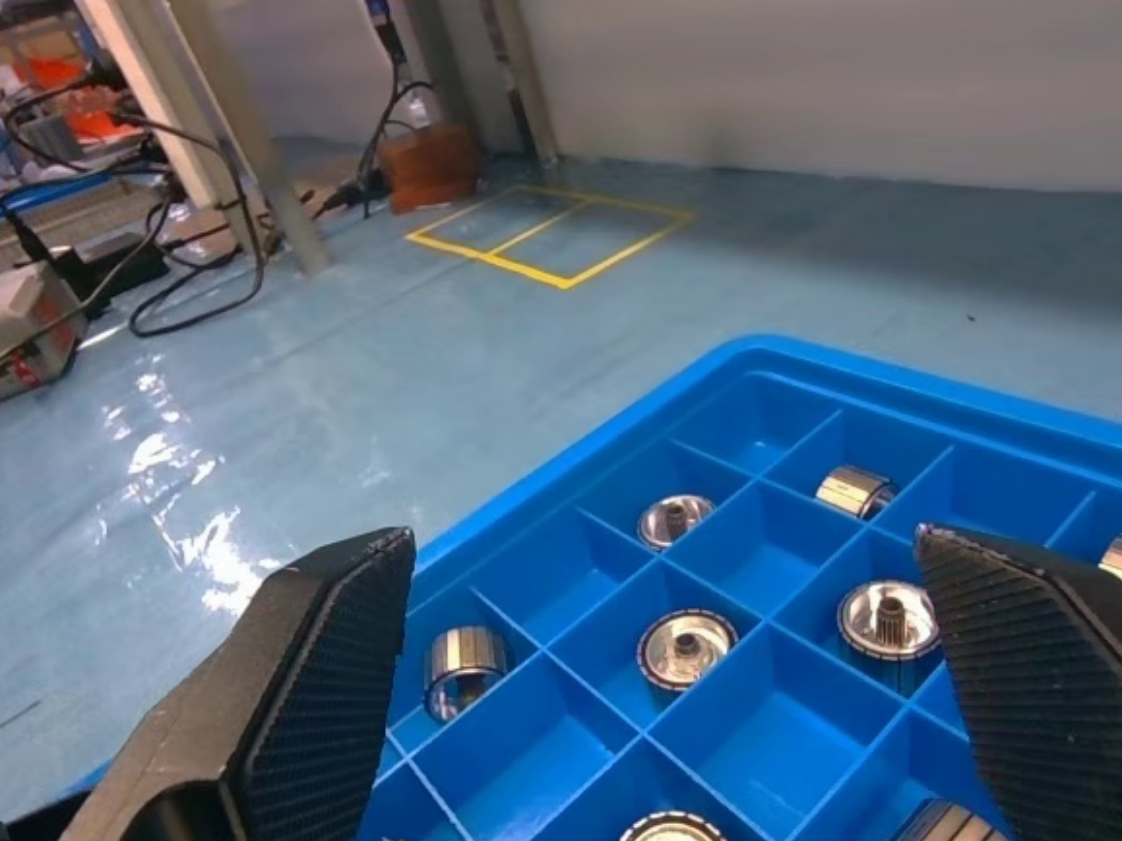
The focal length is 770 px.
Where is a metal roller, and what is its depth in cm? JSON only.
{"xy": [464, 663], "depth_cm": 26.6}
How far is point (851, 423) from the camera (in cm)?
32.7
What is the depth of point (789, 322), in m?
0.504
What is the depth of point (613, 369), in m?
0.505
